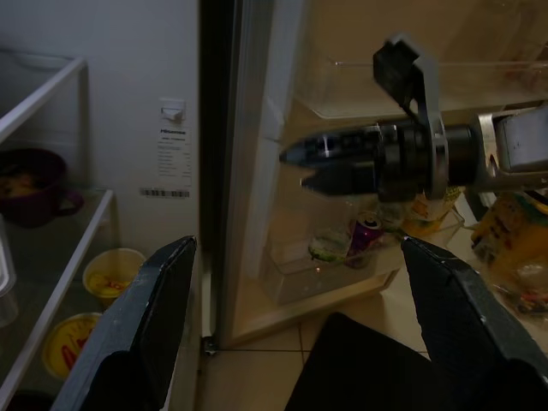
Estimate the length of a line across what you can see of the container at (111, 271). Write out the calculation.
Real span ≈ 9.0 cm
Edges: (90, 293), (133, 250)
Span in the image = √((133 - 90)² + (293 - 250)²) = 61 px
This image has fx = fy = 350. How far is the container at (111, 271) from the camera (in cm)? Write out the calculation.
Depth = focal length × real span / span in the image = 350 × 9.0 / 61 = 51.6 cm
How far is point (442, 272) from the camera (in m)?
0.085
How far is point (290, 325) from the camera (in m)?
0.918
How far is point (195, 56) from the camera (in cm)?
37.5
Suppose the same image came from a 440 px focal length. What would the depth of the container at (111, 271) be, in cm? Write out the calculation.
Depth = focal length × real span / span in the image = 440 × 9.0 / 61 = 64.9 cm
